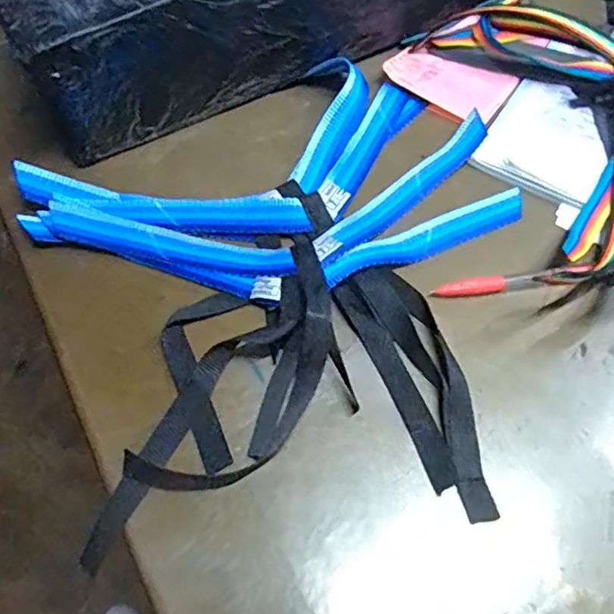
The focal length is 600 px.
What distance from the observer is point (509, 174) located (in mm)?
441

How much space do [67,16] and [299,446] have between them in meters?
0.313

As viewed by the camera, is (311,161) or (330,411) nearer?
(330,411)

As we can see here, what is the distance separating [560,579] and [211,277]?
0.265 meters

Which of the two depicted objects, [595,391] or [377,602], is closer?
[377,602]

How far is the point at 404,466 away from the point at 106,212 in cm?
27.0

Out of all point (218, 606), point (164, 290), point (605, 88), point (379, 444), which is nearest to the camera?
point (218, 606)

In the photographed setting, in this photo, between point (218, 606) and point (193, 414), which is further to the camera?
point (193, 414)

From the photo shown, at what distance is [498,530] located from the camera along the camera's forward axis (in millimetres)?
335

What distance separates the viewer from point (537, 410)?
0.367 m

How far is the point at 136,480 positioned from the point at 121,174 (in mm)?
251

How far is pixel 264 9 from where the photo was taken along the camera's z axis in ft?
1.364

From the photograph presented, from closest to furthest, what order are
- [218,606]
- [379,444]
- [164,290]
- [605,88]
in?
1. [218,606]
2. [379,444]
3. [164,290]
4. [605,88]

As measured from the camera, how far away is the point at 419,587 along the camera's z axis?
12.78 inches

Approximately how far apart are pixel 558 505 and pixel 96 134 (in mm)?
395

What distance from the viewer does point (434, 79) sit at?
19.51 inches

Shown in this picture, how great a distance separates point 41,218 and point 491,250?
321 millimetres

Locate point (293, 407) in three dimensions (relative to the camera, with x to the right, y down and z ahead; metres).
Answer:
(-0.009, 0.059, 0.363)

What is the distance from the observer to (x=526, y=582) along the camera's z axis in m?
0.324

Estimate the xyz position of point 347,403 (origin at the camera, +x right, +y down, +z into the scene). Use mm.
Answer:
(24, 57, 367)

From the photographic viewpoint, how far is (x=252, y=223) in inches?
16.69

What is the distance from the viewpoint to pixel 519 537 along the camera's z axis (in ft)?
1.096

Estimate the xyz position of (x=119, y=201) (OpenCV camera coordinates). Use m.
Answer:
(-0.140, -0.080, 0.436)
